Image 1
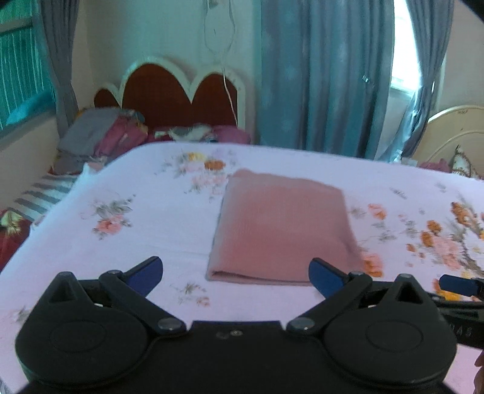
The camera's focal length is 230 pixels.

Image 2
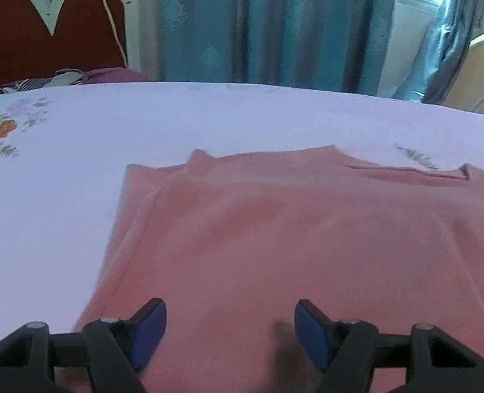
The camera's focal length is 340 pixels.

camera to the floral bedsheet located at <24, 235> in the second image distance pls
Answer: 0.219 m.
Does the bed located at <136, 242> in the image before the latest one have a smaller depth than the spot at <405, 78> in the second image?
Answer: Yes.
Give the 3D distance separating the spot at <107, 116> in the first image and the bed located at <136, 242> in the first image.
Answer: 1.423 m.
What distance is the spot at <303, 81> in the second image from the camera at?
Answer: 1.263 m.
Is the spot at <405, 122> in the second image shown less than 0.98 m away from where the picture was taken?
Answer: Yes.
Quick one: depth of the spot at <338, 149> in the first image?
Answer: 1.431 m.
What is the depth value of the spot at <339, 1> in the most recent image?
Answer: 1.051 m.
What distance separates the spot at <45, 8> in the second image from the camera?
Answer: 1.081 m.
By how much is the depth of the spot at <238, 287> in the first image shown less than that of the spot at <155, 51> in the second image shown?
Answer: 0.945 m.
